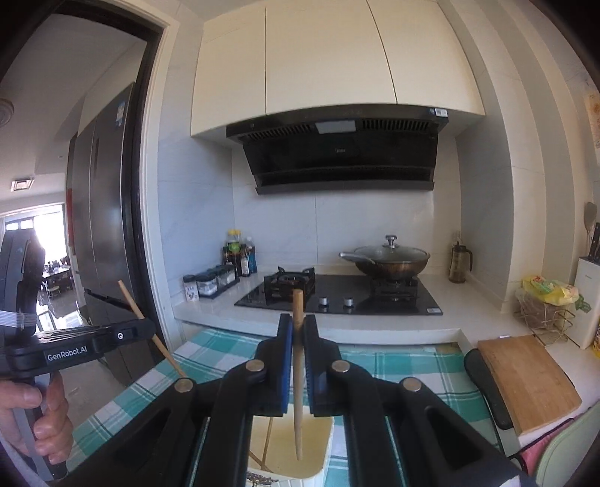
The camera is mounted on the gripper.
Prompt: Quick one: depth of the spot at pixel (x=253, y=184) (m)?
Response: Roughly 1.237 metres from the viewpoint.

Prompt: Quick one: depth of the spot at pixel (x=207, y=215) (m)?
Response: Roughly 1.057 metres from the viewpoint.

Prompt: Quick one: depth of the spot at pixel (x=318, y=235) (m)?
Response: Roughly 1.204 metres from the viewpoint.

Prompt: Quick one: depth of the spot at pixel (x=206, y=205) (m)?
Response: Roughly 1.044 metres from the viewpoint.

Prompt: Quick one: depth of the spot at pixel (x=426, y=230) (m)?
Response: Roughly 1.043 metres from the viewpoint.

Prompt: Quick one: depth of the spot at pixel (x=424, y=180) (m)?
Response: Roughly 0.912 metres from the viewpoint.

